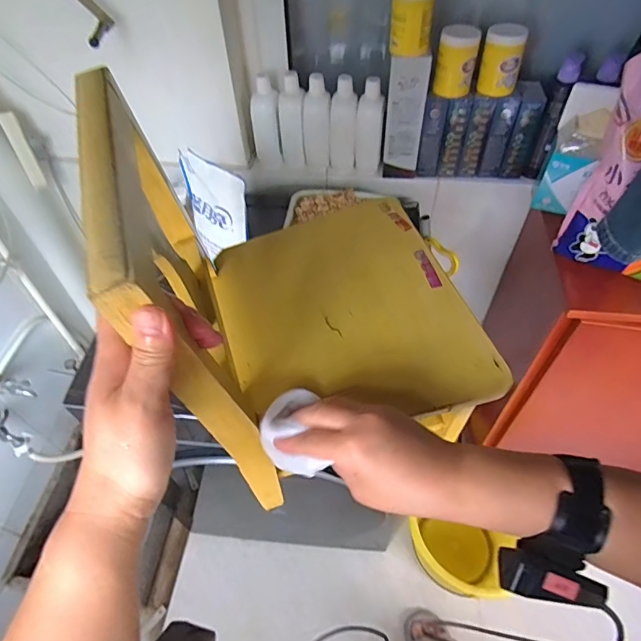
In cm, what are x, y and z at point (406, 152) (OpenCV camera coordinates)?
(17.7, -34.5, 93.6)

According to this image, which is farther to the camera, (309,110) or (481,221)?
(481,221)

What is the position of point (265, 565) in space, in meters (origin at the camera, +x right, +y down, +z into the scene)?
(-0.155, 0.686, 1.275)

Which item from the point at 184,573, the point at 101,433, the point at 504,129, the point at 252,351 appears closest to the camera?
the point at 101,433

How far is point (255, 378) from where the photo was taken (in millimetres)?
455

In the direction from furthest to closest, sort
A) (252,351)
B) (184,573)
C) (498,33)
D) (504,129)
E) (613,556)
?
(184,573)
(504,129)
(498,33)
(252,351)
(613,556)

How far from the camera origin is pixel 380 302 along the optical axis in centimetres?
50.2

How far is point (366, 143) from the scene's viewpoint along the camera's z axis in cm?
94.2

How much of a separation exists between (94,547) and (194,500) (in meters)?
1.243

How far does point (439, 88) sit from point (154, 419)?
32.98 inches

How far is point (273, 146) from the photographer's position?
0.983m

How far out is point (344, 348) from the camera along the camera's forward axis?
0.474m

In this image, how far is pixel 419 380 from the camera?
44.7 centimetres

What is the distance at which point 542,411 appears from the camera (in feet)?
3.610

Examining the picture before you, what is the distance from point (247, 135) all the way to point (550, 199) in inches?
24.88

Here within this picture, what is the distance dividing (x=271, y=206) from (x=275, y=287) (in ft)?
1.977

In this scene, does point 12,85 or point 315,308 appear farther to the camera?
point 12,85

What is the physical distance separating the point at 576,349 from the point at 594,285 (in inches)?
7.26

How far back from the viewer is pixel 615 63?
2.566ft

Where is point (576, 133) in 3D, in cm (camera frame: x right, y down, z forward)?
(46.8, -34.1, 83.2)

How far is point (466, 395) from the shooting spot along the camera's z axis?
17.35 inches

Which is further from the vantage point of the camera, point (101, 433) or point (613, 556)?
point (613, 556)

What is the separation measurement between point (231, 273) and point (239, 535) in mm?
1024
